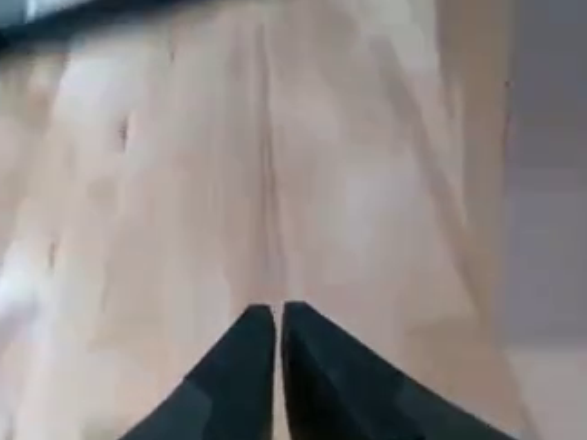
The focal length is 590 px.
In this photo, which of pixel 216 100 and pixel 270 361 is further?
pixel 216 100

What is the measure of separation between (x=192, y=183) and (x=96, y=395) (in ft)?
0.552

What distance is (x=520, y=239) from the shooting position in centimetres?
24.9

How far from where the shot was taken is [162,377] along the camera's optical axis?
30.5 centimetres

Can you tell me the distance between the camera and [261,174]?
0.406 m

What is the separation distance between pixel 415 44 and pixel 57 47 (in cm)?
37.7

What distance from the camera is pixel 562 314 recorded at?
0.901 feet

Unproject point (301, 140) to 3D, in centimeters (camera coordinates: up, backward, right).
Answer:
(5.6, -42.2, 0.4)

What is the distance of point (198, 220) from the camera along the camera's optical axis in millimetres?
389

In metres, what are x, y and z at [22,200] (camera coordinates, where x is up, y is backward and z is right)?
(0.016, -0.448, -0.216)

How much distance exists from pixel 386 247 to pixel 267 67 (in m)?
0.225

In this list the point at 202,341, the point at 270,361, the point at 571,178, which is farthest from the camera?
the point at 202,341

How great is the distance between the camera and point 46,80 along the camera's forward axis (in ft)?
1.866

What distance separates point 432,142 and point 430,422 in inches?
13.51

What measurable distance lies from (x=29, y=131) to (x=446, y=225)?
0.377 metres

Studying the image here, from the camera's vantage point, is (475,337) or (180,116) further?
(180,116)

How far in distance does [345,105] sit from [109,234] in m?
0.194

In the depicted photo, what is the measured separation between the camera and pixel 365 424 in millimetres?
64

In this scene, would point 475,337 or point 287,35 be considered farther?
point 287,35

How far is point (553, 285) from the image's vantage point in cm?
26.3

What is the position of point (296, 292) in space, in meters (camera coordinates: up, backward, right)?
(-0.040, -0.330, 0.001)

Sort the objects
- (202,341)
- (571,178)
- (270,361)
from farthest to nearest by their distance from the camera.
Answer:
(202,341) → (571,178) → (270,361)

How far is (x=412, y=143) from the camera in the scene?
0.395 m
